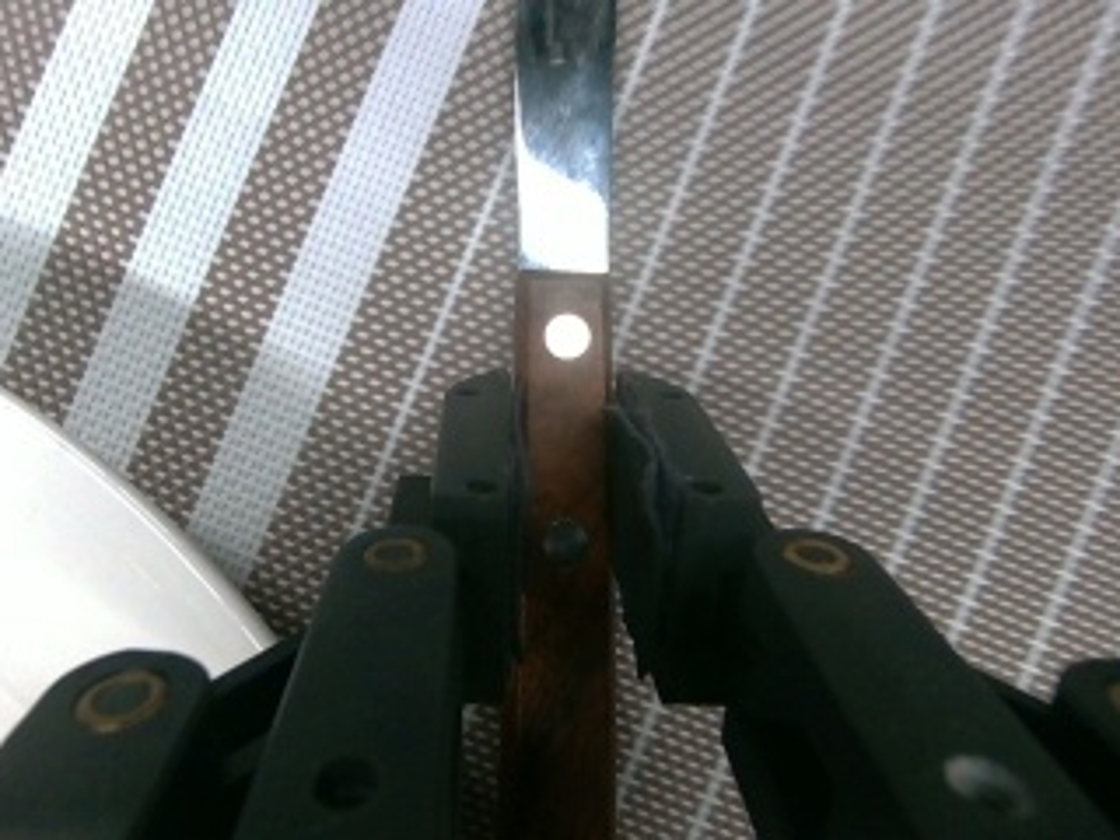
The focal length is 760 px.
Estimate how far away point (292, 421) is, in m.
0.11
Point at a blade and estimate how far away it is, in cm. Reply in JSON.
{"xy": [561, 82], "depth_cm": 9.3}
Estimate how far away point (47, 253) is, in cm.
11.1
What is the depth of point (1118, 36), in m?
0.12
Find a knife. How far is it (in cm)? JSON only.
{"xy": [558, 747], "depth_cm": 9.0}
